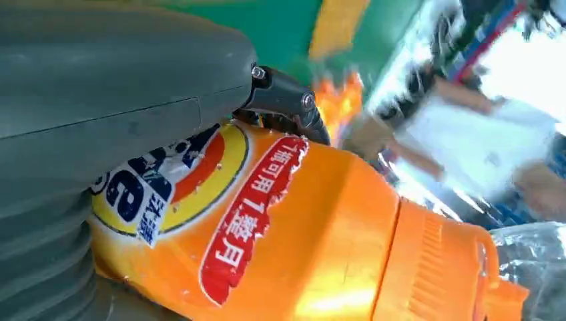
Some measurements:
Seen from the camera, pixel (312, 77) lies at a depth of 20.3 in.
